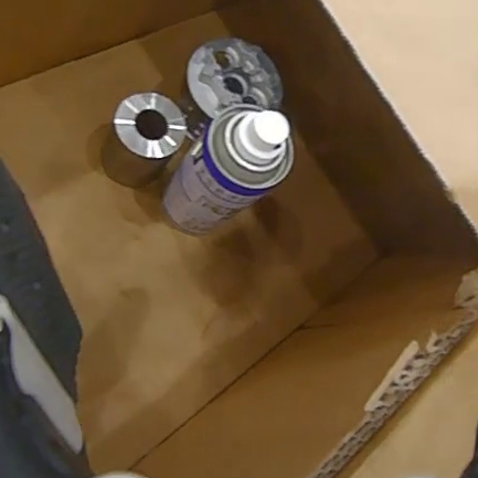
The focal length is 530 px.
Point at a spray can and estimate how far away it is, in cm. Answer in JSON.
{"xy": [241, 158], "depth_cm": 24.4}
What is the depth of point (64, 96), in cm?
32.6
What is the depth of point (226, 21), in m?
0.396
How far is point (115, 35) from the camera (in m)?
0.338
